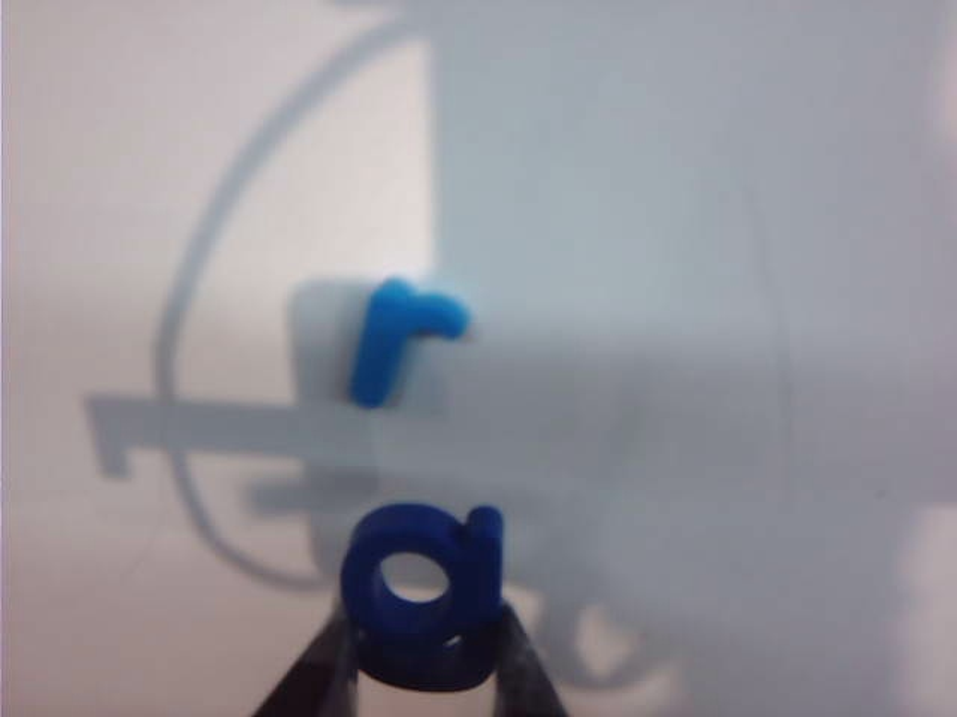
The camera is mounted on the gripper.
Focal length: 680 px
I need the approach-axis distance from the fingertips to the dark blue looped letter seen at (419, 575). Give it in mm. Use a full sentence. -> The along-axis distance from the fingertips to the dark blue looped letter seen at (419, 575) works out to 33 millimetres.
Side offset from my fingertips to the dark blue looped letter seen at (419, 575)? Give it in mm. Use a full sentence. -> The TCP must translate sideways to align with the dark blue looped letter seen at (419, 575), by 6 millimetres to the left.
